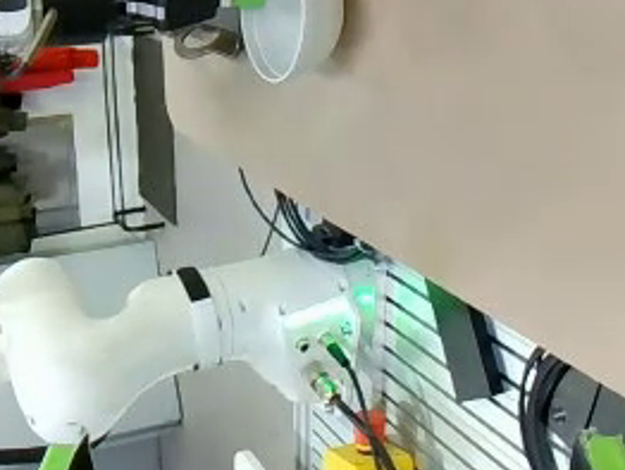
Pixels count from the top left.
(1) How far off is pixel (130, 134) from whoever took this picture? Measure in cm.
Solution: around 464.2 cm
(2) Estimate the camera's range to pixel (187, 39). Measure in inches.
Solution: around 34.5 in
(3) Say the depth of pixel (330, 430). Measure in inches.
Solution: around 40.8 in
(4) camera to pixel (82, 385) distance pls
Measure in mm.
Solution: around 869 mm
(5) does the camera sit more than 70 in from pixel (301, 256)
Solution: no
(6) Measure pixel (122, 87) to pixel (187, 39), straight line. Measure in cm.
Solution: around 383.2 cm
